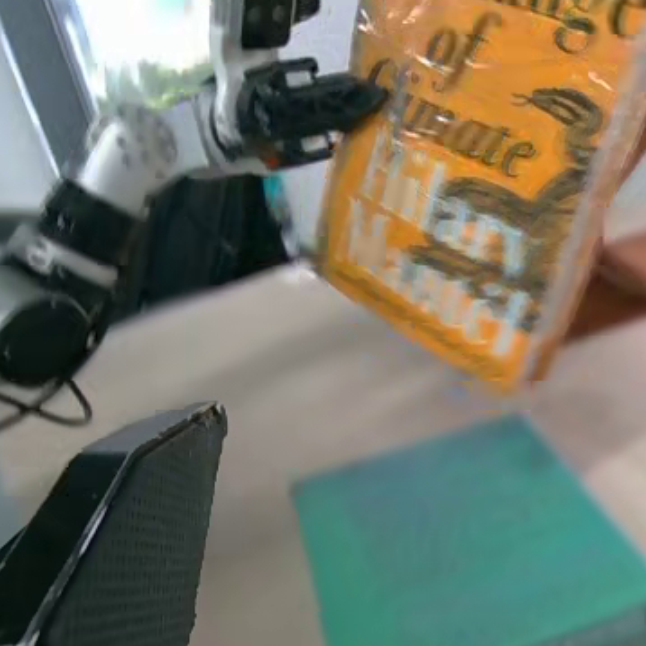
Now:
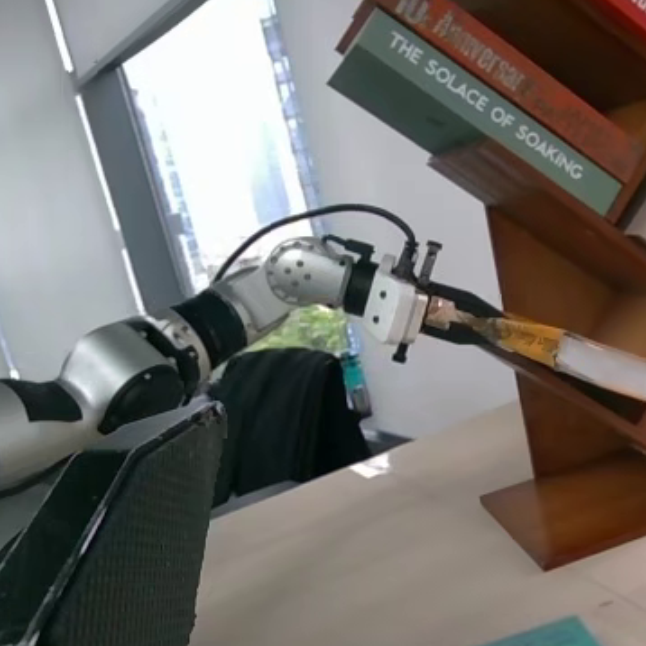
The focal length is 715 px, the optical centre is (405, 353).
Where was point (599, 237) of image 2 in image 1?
hidden
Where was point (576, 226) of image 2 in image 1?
out of view
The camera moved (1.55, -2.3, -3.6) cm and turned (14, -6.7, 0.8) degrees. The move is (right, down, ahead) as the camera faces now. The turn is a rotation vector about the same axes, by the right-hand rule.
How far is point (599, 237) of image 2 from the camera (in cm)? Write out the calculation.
Same point in image 1: hidden, so can't triangulate
Depth ≈ 54.2 cm
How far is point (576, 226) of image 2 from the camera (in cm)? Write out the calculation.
Same point in image 1: out of view, so can't triangulate
Depth ≈ 55.0 cm
